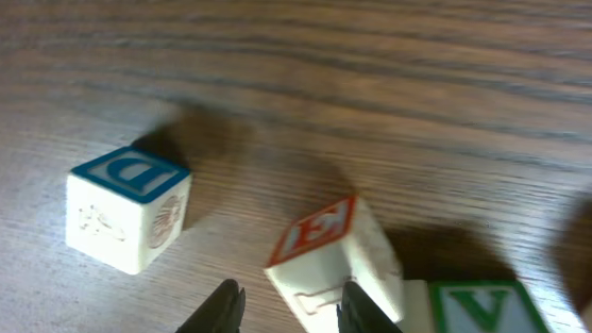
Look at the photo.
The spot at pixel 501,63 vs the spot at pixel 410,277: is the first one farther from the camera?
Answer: no
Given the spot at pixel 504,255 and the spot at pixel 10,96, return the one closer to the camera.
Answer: the spot at pixel 504,255
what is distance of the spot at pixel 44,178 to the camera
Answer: 15.4 cm
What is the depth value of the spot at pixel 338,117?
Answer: 11.3 cm
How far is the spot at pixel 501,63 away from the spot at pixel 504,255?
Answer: 6.3 cm
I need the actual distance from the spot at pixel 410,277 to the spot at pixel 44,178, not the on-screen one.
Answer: 16.4 cm
